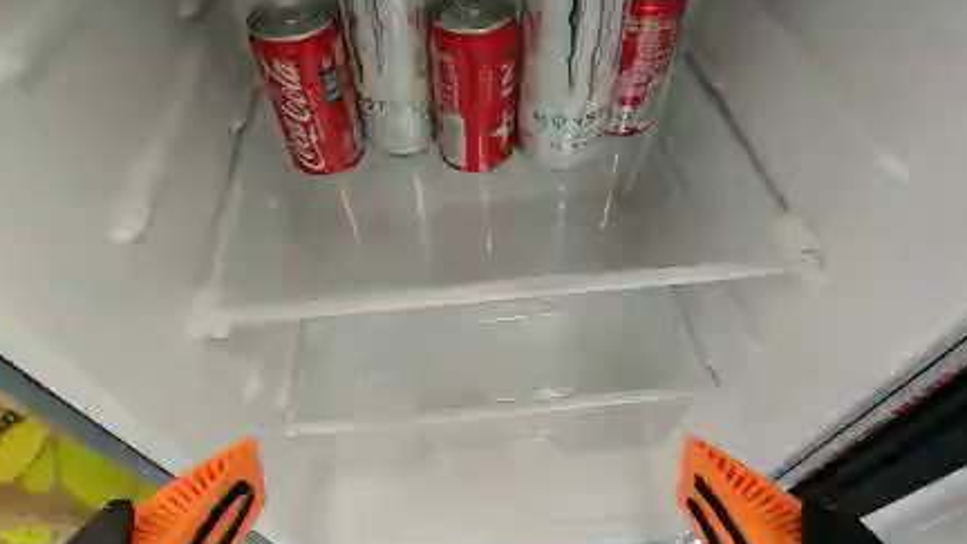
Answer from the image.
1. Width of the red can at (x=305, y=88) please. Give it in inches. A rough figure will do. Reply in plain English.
For the red can at (x=305, y=88), the width is 2 in.
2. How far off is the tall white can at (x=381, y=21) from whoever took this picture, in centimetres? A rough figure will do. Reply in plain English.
Measured from the camera, the tall white can at (x=381, y=21) is 33 cm away.
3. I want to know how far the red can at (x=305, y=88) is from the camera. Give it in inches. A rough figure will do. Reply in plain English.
The red can at (x=305, y=88) is at a depth of 13 in.
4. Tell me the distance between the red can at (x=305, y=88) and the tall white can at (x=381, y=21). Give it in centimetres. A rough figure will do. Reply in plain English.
The 3D distance between the red can at (x=305, y=88) and the tall white can at (x=381, y=21) comes to 6 cm.
